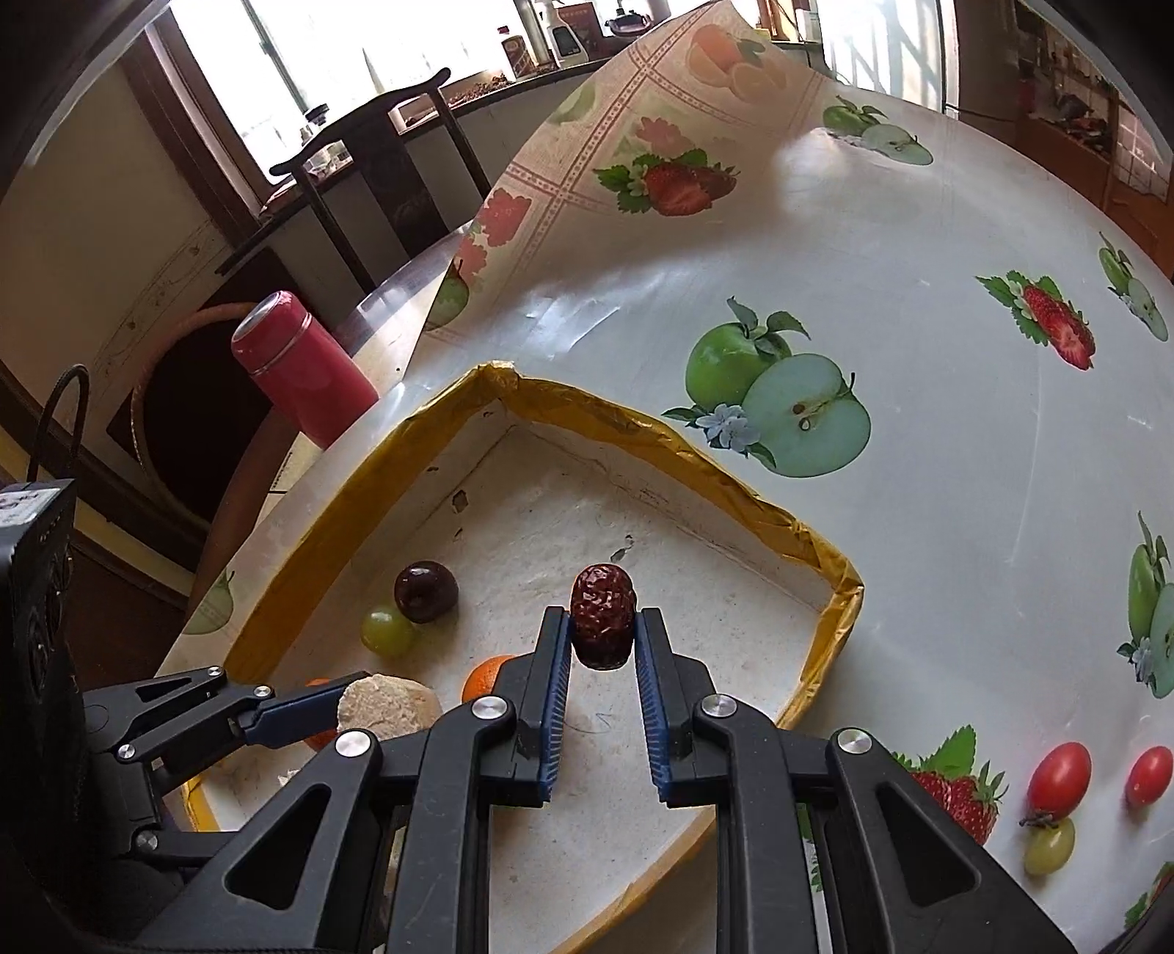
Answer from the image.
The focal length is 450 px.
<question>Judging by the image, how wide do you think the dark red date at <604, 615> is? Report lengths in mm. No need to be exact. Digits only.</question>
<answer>18</answer>
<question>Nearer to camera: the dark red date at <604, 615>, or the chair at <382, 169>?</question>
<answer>dark red date</answer>
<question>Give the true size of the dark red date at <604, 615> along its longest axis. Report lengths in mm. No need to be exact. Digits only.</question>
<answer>31</answer>
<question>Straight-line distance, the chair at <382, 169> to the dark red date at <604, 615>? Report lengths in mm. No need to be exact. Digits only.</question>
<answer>1109</answer>
